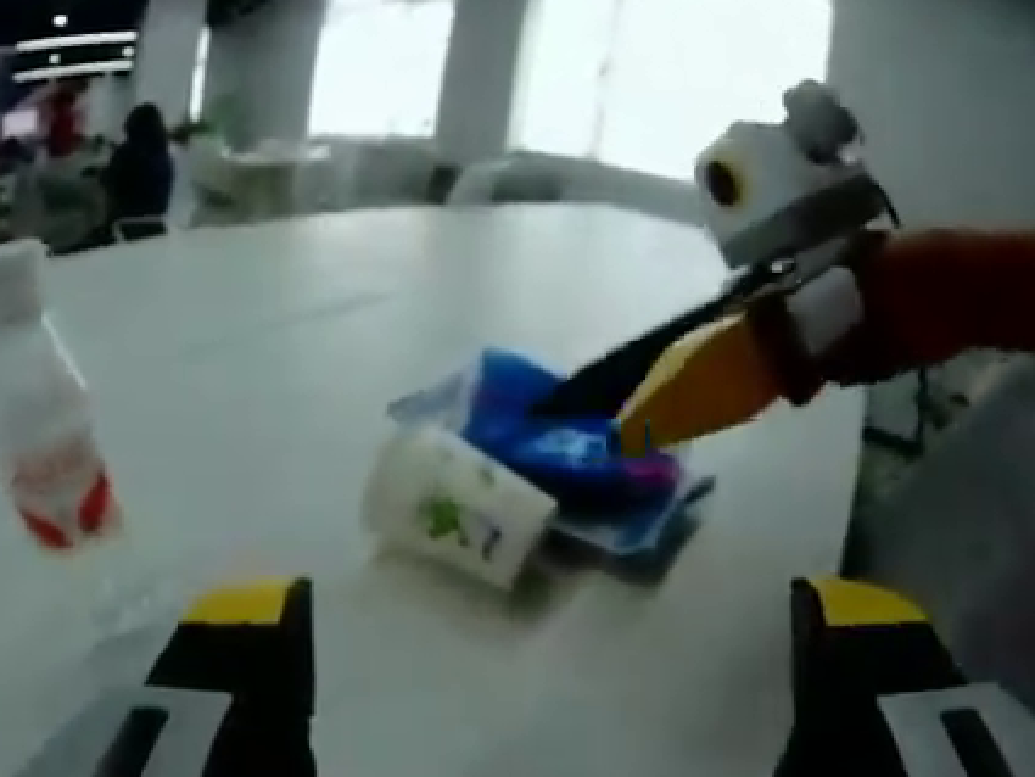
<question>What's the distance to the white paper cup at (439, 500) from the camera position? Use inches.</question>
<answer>Looks like 9.1 in.</answer>
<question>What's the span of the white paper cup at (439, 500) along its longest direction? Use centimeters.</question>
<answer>Best guess, 8.4 cm.</answer>
